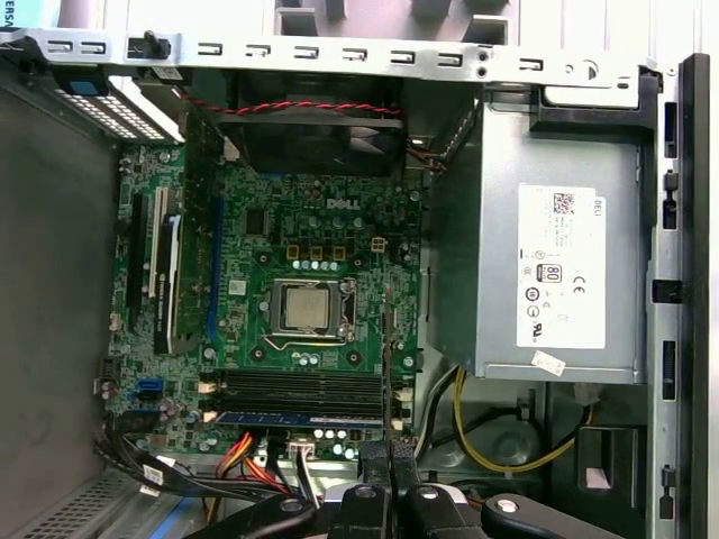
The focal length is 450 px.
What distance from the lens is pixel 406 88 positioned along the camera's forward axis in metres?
0.217

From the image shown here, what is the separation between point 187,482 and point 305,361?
0.114 m

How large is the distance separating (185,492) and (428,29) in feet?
1.292

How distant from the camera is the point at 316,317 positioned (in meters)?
0.346

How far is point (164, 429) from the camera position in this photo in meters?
0.344

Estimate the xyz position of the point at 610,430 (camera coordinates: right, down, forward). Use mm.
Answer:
(121, 75, 211)

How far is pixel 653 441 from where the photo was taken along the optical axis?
0.657 ft

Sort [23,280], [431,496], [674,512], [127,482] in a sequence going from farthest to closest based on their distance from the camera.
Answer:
[127,482], [23,280], [674,512], [431,496]

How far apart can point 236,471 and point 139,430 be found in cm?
7.9

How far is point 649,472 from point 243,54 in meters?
0.266

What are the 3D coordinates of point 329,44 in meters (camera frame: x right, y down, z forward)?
(-0.012, -0.104, 0.201)

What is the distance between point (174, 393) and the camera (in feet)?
1.138

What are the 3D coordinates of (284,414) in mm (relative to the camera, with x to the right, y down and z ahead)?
(-55, 107, 337)

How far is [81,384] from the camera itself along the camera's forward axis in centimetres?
32.0

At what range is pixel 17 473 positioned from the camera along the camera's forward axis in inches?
10.42

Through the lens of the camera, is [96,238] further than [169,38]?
Yes

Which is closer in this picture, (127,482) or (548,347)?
(548,347)

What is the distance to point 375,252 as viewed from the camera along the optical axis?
0.355 m

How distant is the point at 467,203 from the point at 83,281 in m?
0.273

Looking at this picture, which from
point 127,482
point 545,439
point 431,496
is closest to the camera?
point 431,496

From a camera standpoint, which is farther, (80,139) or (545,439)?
(545,439)

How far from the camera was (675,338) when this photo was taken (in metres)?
0.202

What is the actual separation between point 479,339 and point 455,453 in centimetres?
18.3
